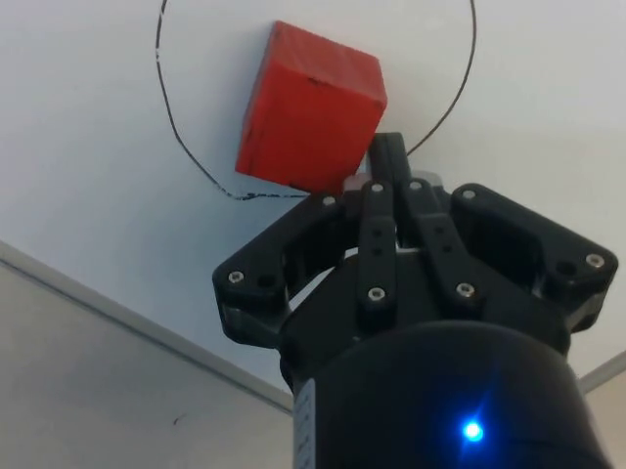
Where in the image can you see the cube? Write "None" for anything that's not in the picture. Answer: (308, 107)
